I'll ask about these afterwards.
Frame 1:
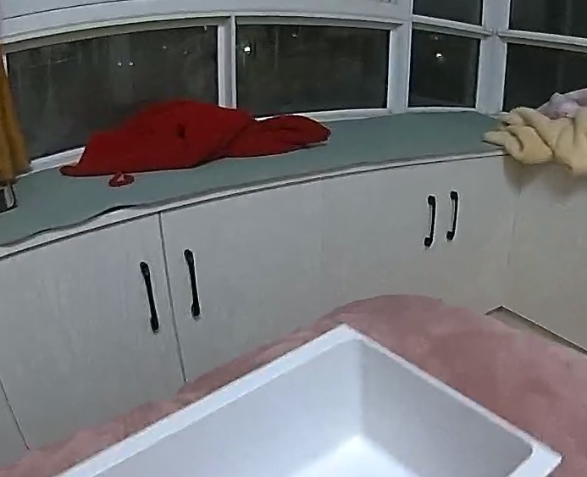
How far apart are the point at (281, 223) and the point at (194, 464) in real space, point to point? 74.6 cm.
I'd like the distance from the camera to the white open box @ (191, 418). 30.1 cm.
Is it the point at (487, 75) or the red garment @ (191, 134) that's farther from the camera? The point at (487, 75).
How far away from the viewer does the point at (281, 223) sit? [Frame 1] 103.2 cm.
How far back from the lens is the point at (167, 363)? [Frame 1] 97.7 cm.
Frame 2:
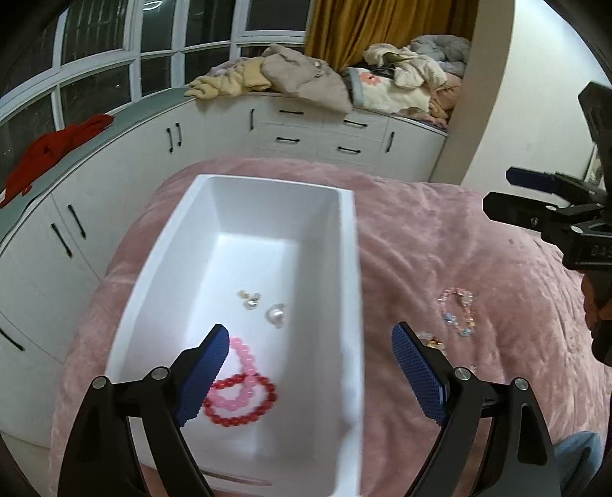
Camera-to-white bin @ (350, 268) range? 19.3 cm.
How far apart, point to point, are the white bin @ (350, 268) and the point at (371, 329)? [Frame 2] 11.3 cm.
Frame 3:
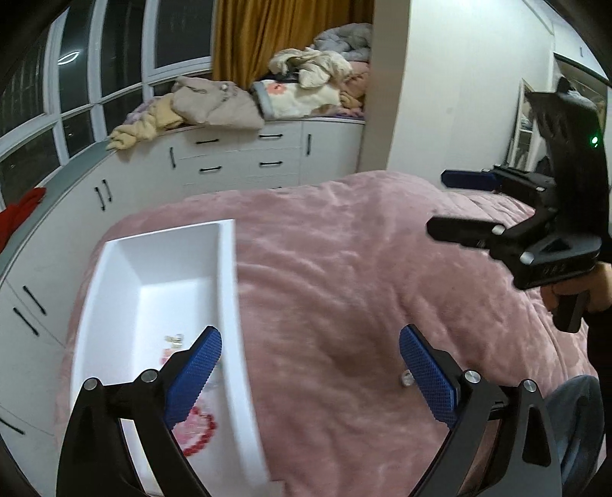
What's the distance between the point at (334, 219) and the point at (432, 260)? 19.1 cm.
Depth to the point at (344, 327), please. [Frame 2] 16.2 cm.
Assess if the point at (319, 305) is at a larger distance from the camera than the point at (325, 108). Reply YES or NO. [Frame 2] NO.
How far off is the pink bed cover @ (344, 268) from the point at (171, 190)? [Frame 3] 132.5 cm.
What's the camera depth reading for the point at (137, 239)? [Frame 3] 23.9 cm.
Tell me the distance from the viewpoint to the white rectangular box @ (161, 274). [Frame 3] 29.4 cm.
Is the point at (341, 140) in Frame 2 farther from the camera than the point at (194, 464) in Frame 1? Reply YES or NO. YES.
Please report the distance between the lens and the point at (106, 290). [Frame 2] 24.2 cm.
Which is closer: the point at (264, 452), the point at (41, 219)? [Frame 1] The point at (264, 452).
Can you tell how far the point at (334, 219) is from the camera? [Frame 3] 42.7 cm.
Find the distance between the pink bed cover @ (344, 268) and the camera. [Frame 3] 35.9 cm.
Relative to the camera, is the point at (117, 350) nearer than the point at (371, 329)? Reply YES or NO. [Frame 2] YES.
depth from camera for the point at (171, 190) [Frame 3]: 122.2 cm.
